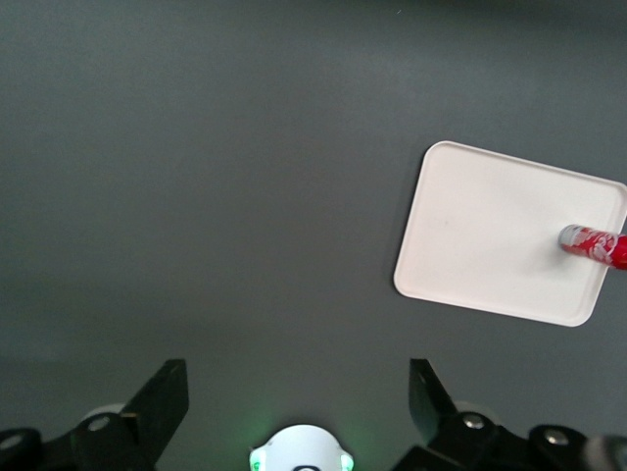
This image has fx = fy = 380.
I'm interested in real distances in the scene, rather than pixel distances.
d(the spot at pixel <72, 15>, the spot at pixel <237, 287>):
45.8 centimetres
the spot at pixel <551, 208> distance from the spot at pixel <500, 455>:
65.7 centimetres
distance from the spot at pixel <550, 157> to the spot at pixel <468, 454>:
66.6 centimetres
the spot at pixel <468, 454>/the spot at pixel <551, 208> closer to camera:
the spot at pixel <468, 454>
